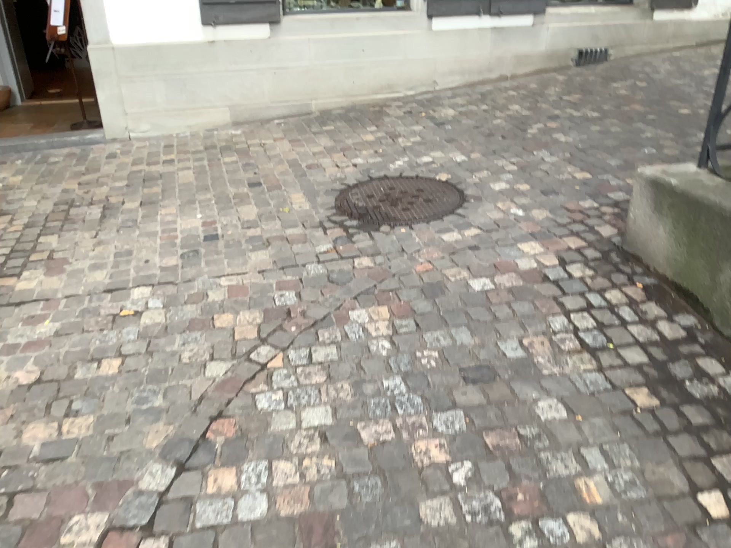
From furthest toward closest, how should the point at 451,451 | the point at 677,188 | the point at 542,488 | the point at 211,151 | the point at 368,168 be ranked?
the point at 211,151 > the point at 368,168 > the point at 677,188 > the point at 451,451 > the point at 542,488

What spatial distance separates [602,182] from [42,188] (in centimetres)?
348

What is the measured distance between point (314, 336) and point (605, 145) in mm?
2675

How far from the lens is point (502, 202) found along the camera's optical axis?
10.9ft

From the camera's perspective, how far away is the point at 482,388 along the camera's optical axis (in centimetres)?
203

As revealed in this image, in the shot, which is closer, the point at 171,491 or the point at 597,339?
the point at 171,491

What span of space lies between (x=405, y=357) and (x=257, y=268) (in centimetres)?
92

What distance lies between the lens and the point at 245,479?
5.63 ft

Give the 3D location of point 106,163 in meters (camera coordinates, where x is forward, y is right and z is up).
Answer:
(4.32, -1.81, 0.80)

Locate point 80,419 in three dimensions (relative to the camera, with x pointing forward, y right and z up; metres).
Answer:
(1.95, -0.90, -0.47)

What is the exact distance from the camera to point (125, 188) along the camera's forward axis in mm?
3787

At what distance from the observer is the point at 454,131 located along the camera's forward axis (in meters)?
4.51

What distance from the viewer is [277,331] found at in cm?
234

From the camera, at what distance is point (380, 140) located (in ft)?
14.6

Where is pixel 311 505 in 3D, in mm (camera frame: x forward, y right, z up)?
(1640, -131, -626)

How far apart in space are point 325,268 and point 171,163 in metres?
2.02

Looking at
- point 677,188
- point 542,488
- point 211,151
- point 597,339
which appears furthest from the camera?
point 211,151

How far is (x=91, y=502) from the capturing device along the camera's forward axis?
1.65m

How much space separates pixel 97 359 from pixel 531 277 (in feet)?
5.86

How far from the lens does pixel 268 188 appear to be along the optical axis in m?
3.67

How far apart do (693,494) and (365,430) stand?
3.05 ft

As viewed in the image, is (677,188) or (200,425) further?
(677,188)

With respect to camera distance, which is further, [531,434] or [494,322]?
[494,322]
